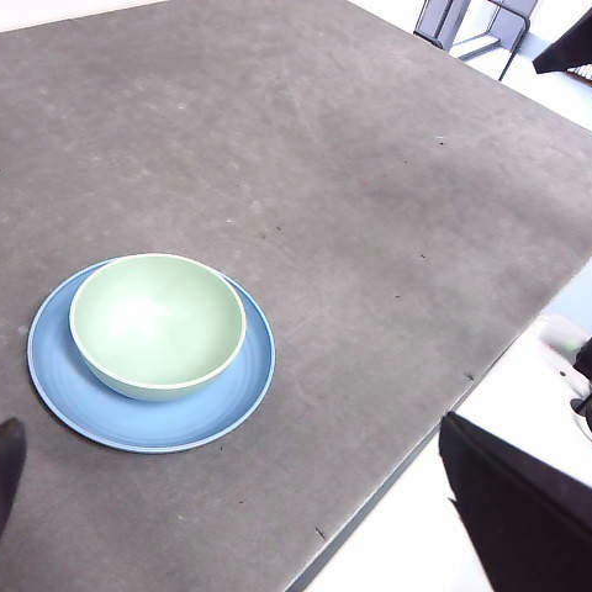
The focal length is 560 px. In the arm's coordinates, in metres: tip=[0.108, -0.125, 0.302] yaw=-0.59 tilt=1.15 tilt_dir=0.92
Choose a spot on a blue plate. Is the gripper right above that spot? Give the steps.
Blue plate: pixel (120, 422)
Going straight down, the gripper lands: below the image
Error right in the image ≈ -0.055 m
Error up in the image ≈ 0.172 m
Image right, in the arm's axes = (cos(yaw), sin(yaw)) = (cos(-0.59), sin(-0.59)) = (0.831, -0.556)
Image up, in the arm's axes = (-sin(yaw), cos(yaw)) = (0.556, 0.831)
Move = error right × image right + error up × image up = -0.055 × (0.831, -0.556) + 0.172 × (0.556, 0.831) = (0.050, 0.174) m
Goal = tip + move = (0.108, -0.125) + (0.050, 0.174) = (0.158, 0.049) m
Length of the move = √(0.050² + 0.174²) = 0.181 m
Lined up (within 0.02 m)? 0.181 ≥ 0.02, so no
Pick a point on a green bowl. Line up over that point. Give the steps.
Green bowl: pixel (158, 323)
Going straight down, the gripper lands: below the image
Error right in the image ≈ -0.036 m
Error up in the image ≈ 0.275 m
Image right, in the arm's axes = (cos(yaw), sin(yaw)) = (cos(-0.59), sin(-0.59)) = (0.831, -0.556)
Image up, in the arm's axes = (-sin(yaw), cos(yaw)) = (0.556, 0.831)
Move = error right × image right + error up × image up = -0.036 × (0.831, -0.556) + 0.275 × (0.556, 0.831) = (0.123, 0.249) m
Goal = tip + move = (0.108, -0.125) + (0.123, 0.249) = (0.231, 0.124) m
Length of the move = √(0.123² + 0.249²) = 0.278 m
Lined up already (within 0.02 m)? 0.278 ≥ 0.02, so no
